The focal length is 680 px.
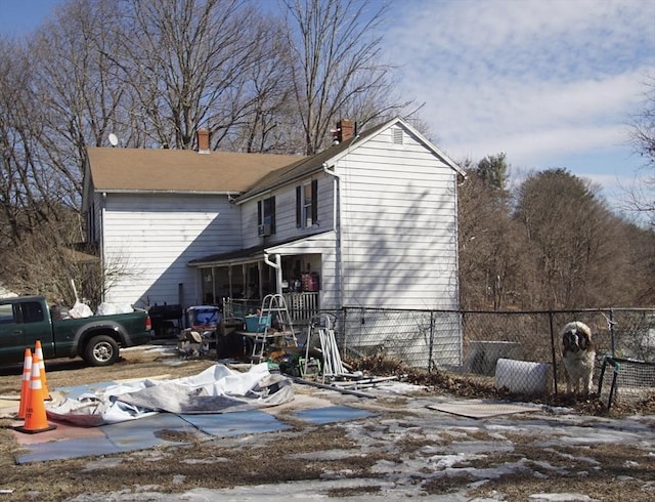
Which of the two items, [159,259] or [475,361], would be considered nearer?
[475,361]

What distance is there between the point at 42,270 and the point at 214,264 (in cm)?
521

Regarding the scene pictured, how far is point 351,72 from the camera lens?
1510 inches

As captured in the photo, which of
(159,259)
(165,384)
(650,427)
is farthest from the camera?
(159,259)

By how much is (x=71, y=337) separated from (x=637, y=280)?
29.4 meters

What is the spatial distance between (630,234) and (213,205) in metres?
37.8

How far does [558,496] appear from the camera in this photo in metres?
5.31

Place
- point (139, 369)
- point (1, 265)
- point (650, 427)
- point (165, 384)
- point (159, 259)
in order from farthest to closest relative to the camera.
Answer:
point (1, 265) > point (159, 259) > point (139, 369) > point (165, 384) > point (650, 427)

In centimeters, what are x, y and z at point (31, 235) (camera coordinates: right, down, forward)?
(-1174, -63, 2677)

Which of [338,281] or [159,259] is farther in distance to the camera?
[159,259]

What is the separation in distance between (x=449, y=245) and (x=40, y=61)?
2563 cm

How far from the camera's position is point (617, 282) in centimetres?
3747

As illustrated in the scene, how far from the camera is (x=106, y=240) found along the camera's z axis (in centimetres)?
2247

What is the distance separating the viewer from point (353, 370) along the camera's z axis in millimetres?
12664

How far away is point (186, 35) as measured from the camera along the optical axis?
36.1m

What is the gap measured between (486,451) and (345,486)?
1794 millimetres

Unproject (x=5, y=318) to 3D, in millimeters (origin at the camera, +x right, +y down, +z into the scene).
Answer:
(-6561, 1366, 13773)

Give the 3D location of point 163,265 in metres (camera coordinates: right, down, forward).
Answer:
(-5.72, 0.52, 23.52)

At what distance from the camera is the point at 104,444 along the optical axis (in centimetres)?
742

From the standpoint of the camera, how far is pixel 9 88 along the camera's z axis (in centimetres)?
3431

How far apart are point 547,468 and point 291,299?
40.8ft

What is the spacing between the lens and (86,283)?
20859 millimetres
